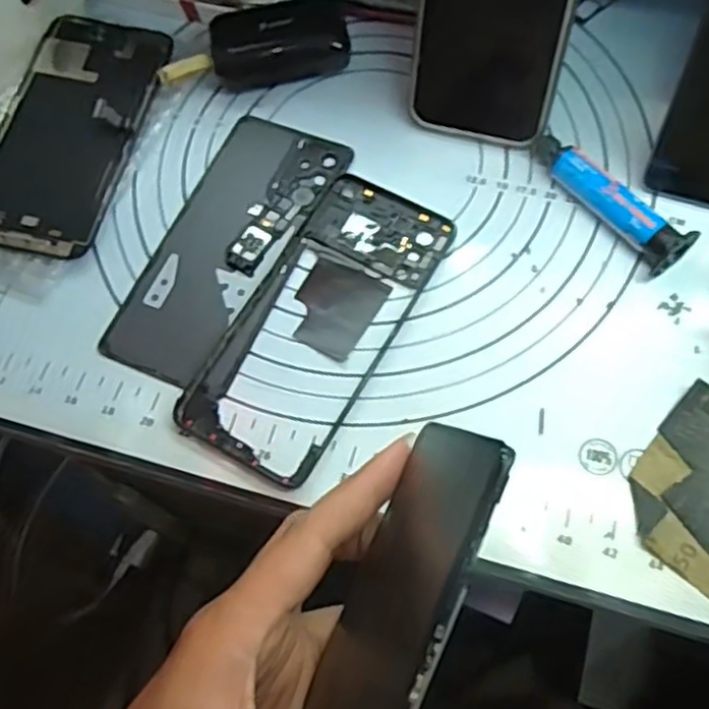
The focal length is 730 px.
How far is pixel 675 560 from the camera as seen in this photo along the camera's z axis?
30.4 cm

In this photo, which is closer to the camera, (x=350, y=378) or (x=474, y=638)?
(x=350, y=378)

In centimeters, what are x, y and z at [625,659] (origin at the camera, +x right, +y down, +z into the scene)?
(27.0, 30.4, 71.2)

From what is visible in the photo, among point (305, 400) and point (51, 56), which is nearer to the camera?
point (305, 400)

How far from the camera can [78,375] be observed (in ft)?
1.187

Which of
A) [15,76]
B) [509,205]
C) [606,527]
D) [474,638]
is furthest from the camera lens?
[474,638]

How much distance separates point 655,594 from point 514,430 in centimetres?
9.0

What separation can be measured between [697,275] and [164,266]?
0.882 ft

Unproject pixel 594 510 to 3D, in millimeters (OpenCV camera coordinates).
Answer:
(106, 69, 317)

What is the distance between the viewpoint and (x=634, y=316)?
0.350 meters

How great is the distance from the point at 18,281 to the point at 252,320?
0.124 meters

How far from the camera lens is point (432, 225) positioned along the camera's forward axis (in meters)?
0.377

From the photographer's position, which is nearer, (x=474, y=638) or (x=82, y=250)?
(x=82, y=250)

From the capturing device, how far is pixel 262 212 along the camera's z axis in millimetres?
388

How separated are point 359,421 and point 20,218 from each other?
8.13 inches

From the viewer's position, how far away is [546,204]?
0.379 metres

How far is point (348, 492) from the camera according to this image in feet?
0.822

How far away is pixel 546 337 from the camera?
1.150 feet

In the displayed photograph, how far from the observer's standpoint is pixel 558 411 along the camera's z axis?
33.5cm

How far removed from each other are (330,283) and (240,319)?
4.9cm

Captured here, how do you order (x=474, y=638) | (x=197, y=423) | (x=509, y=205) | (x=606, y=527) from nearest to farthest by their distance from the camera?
(x=606, y=527)
(x=197, y=423)
(x=509, y=205)
(x=474, y=638)

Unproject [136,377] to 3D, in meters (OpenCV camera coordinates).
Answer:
(-0.105, 0.012, 0.360)

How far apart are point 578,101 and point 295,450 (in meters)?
0.249
